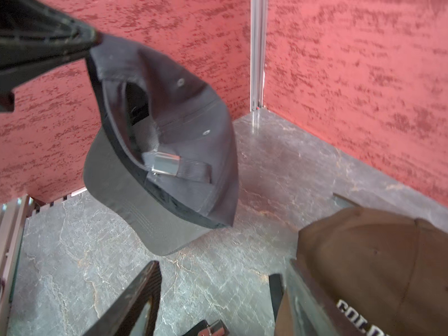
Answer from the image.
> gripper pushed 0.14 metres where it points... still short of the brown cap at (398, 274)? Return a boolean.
False
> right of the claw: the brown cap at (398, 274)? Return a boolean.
True
